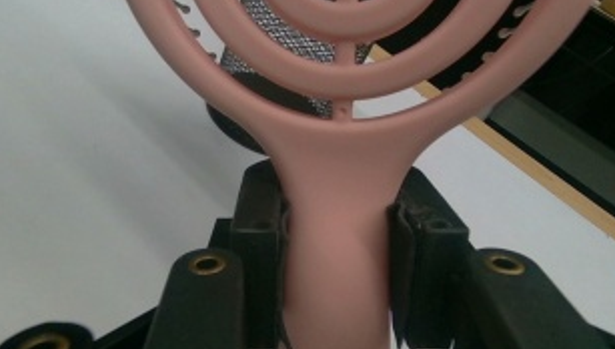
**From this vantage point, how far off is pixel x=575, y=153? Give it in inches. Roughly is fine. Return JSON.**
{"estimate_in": 61}

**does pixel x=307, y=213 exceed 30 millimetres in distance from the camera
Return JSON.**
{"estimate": true}

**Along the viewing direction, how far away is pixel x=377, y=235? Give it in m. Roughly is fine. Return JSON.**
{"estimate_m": 0.08}

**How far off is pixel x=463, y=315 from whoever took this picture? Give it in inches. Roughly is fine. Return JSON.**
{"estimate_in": 3}

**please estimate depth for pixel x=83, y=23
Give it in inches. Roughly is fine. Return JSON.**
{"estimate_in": 11}

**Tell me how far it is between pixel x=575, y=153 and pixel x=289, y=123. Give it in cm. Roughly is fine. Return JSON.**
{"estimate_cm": 176}

